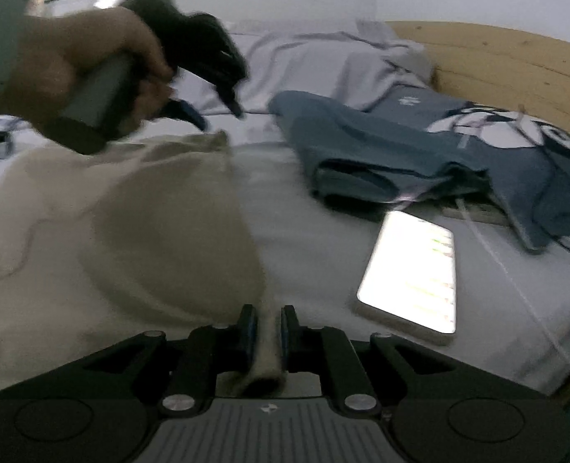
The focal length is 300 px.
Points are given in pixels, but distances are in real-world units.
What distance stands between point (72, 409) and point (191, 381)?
0.028 meters

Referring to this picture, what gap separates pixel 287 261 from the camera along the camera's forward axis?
24.2 centimetres

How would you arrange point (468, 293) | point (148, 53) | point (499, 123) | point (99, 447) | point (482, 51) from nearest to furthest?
point (99, 447), point (148, 53), point (468, 293), point (499, 123), point (482, 51)

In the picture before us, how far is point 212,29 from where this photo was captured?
219 millimetres

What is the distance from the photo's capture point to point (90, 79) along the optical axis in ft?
0.449

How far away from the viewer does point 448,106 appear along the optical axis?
0.619m

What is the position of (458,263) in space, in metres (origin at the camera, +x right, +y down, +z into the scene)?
(0.168, 0.030, 0.265)

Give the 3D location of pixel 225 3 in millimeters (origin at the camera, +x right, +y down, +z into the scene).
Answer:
(-248, -1022, 1089)

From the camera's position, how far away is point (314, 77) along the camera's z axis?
0.813 meters

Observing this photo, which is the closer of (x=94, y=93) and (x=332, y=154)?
(x=94, y=93)

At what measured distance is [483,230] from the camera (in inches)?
12.86

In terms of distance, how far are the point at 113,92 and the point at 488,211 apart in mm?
431

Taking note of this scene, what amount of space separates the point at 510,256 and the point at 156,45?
15.77 inches

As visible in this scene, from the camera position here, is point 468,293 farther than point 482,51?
No

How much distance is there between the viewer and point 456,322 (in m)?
0.200

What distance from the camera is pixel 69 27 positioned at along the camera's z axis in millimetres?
106

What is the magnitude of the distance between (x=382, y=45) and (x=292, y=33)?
322 millimetres

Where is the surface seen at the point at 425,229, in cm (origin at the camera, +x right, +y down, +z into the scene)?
(14.4, -0.2, 29.4)

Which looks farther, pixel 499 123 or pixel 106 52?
pixel 499 123

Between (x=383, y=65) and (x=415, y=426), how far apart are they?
989 millimetres

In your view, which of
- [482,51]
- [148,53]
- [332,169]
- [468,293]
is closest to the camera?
[148,53]

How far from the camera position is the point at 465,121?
1.598 feet

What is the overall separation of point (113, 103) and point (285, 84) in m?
0.750
